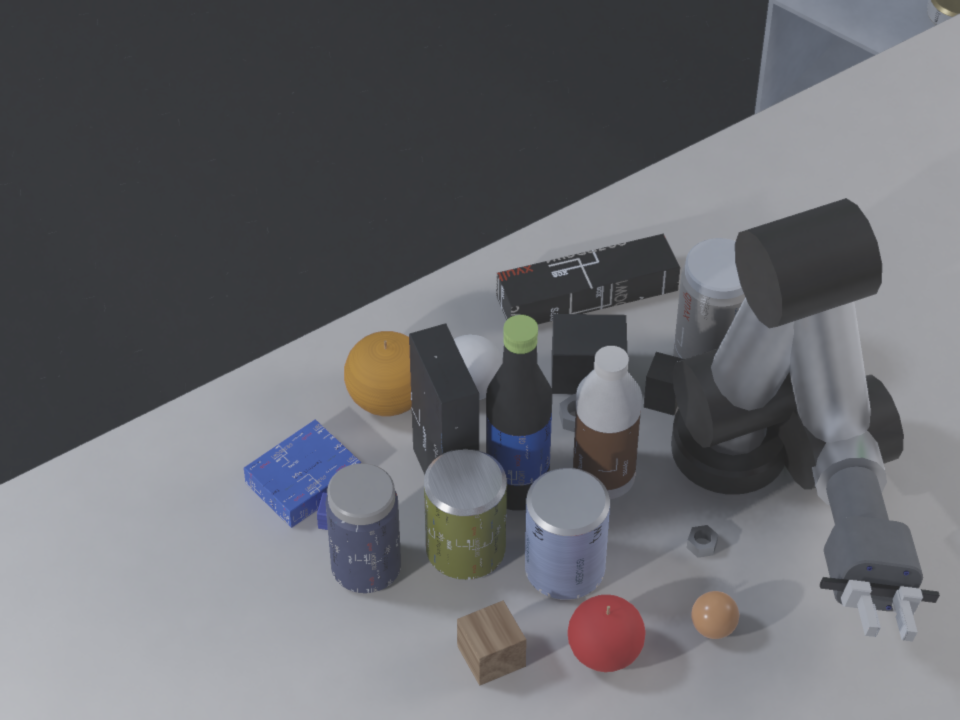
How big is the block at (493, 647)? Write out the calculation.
Physical size ≈ 6.3 cm
Endpoints: (478, 610), (505, 674)
Size in the image = √((505 − 478)² + (674 − 610)²) = 69 px
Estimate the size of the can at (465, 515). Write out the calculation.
Physical size ≈ 12.4 cm
Endpoints: (465, 449), (465, 579)
Size in the image = 579 − 449 = 130 px
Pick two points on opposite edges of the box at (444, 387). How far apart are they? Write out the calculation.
Physical size ≈ 11.5 cm
Endpoints: (442, 324), (447, 451)
Size in the image = √((447 − 442)² + (451 − 324)²) = 127 px
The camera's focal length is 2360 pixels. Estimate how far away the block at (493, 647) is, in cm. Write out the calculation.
Depth = focal length × physical size / size in the image = 2360 × 6.3 / 69 = 215.5 cm
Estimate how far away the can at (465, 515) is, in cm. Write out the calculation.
Depth = focal length × physical size / size in the image = 2360 × 12.4 / 130 = 225.1 cm
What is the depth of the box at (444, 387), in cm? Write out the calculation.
Depth = focal length × physical size / size in the image = 2360 × 11.5 / 127 = 213.7 cm
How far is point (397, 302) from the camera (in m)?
2.385
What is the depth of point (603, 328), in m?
2.284
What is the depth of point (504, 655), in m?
2.081
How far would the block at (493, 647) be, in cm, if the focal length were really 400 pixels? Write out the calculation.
Depth = focal length × physical size / size in the image = 400 × 6.3 / 69 = 36.5 cm
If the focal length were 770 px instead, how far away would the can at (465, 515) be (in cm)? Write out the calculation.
Depth = focal length × physical size / size in the image = 770 × 12.4 / 130 = 73.4 cm
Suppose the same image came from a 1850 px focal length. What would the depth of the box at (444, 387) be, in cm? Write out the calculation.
Depth = focal length × physical size / size in the image = 1850 × 11.5 / 127 = 167.5 cm
